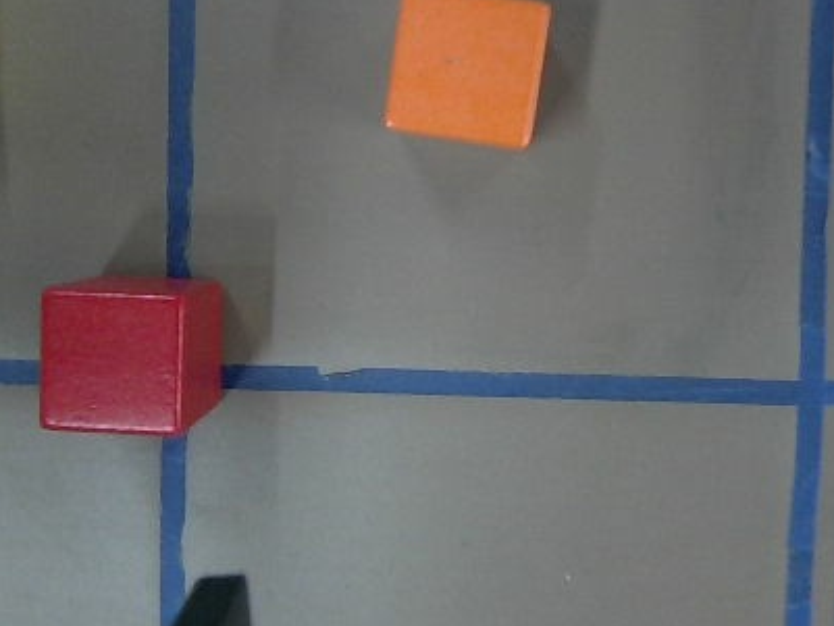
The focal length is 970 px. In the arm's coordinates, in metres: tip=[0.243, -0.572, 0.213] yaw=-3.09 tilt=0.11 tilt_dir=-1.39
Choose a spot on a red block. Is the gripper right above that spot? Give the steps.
Red block: pixel (132, 346)
Going straight down, the gripper lands at: (507, 391)
Offset right in the image ~ -0.126 m
Offset up in the image ~ 0.026 m
Image right, in the arm's axes = (cos(yaw), sin(yaw)) = (cos(-3.09), sin(-3.09)) = (-0.999, -0.052)
Image up, in the arm's axes = (-sin(yaw), cos(yaw)) = (0.052, -0.999)
Move = offset right * image right + offset up * image up = -0.126 * (-0.999, -0.052) + 0.026 * (0.052, -0.999) = (0.127, -0.019) m
Goal = tip + move = (0.243, -0.572) + (0.127, -0.019) = (0.370, -0.591) m
Distance to move = sqrt(0.127**2 + (-0.019)**2) = 0.128 m
Lined up (within 0.02 m)? 0.128 >= 0.02, so no
